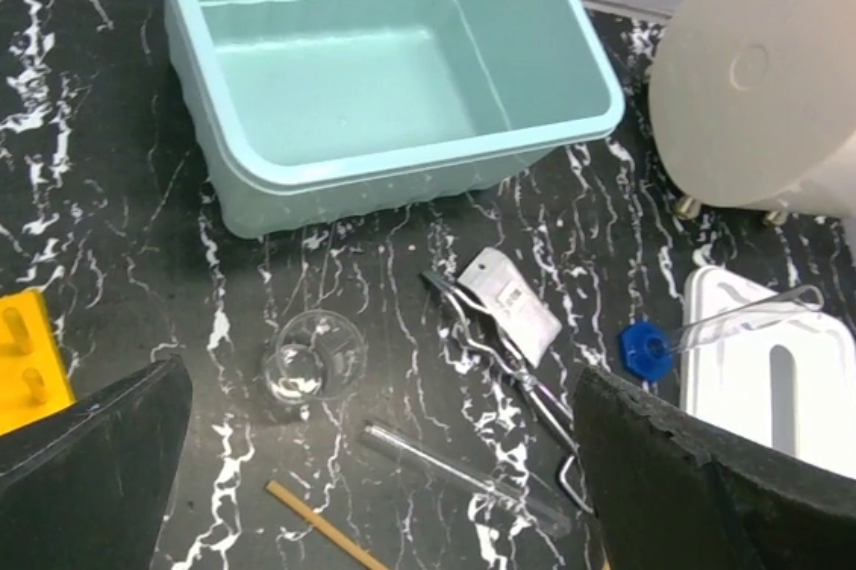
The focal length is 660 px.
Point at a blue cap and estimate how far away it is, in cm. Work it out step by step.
Pixel: (646, 347)
Edge pixels: (636, 324), (655, 381)
Apparent span = sqrt((655 - 636)^2 + (381 - 324)^2) = 60 px
Real span ≈ 5.4 cm
Depth = focal length * real span / apparent span = 660 * 5.4 / 60 = 59.4 cm
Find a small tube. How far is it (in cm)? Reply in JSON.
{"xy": [414, 457], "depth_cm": 48.4}
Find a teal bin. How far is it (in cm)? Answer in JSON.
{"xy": [391, 62], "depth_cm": 57.5}
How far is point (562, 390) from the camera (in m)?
0.549
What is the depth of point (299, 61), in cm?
53.9
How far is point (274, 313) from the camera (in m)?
0.477
